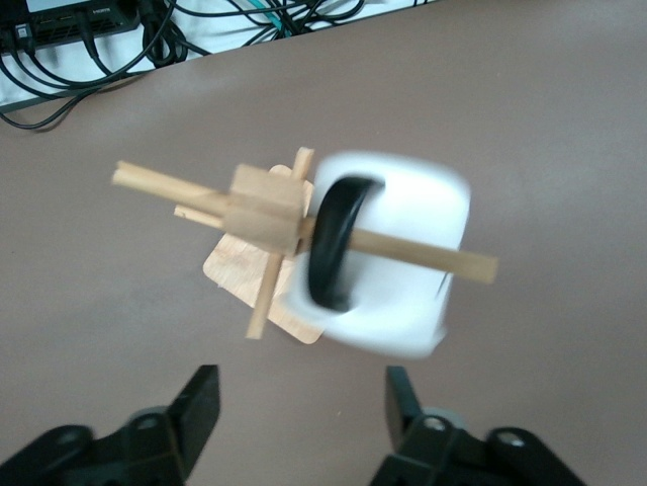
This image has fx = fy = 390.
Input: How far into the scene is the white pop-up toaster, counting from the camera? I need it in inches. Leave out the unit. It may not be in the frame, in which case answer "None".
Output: None
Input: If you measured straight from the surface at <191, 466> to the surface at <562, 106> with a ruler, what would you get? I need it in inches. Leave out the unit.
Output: 22.5
